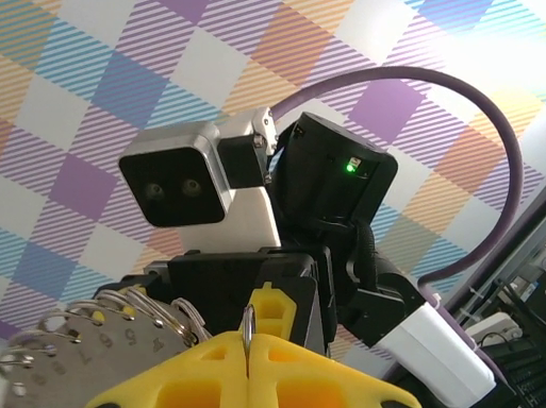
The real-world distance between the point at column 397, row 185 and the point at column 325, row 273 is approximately 0.552 m.
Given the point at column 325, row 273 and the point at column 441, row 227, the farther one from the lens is the point at column 441, row 227.
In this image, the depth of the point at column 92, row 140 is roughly 0.630 m.
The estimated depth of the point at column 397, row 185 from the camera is 0.711 m.
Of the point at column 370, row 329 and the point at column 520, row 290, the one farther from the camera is the point at column 520, row 290.
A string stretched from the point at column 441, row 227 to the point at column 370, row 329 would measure 0.510 m.
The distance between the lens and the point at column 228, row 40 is 0.597 m.
